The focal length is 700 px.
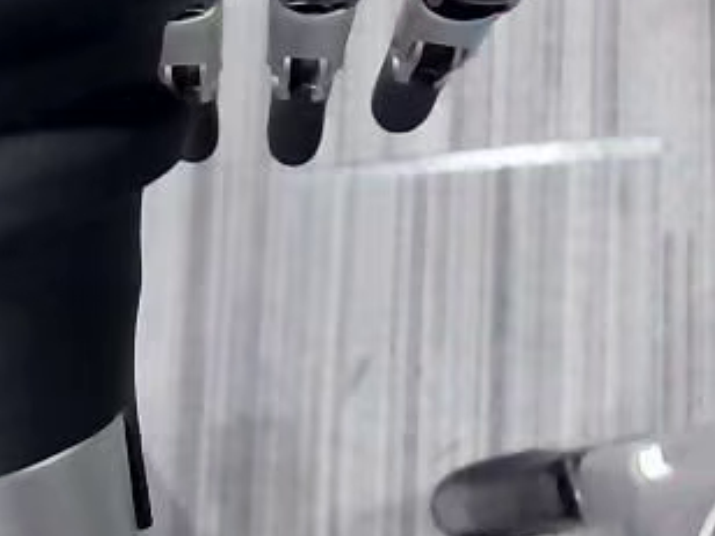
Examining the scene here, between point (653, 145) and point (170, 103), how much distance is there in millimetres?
642

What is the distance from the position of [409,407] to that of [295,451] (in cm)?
11.1

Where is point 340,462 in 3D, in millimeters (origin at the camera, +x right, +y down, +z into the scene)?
(-16, 176, 643)

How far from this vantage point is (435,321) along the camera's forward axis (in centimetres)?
65.3

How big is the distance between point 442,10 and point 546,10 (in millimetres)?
590

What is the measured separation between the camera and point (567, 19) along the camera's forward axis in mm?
684

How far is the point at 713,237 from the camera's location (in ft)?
2.06

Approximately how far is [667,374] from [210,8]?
559 millimetres

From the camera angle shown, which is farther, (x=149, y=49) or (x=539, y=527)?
(x=539, y=527)

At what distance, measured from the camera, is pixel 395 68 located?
17.2cm

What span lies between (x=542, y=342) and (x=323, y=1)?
52.8 cm

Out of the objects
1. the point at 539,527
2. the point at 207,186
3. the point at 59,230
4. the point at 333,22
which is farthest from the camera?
the point at 207,186

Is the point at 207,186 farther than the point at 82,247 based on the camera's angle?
Yes

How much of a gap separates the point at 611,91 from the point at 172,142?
2.143ft

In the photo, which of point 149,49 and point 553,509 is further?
point 553,509

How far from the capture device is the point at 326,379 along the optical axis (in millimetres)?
659

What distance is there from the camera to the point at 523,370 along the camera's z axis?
24.89 inches

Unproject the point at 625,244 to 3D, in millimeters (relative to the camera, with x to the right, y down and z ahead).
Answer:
(208, -17, 638)

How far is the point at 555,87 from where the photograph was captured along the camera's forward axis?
26.55 inches

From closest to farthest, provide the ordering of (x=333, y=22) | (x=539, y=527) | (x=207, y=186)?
(x=333, y=22)
(x=539, y=527)
(x=207, y=186)

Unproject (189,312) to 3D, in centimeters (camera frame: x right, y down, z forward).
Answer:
(-17.0, 4.3, 70.0)

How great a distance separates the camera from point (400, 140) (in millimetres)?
689

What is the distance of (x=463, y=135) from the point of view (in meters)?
0.68
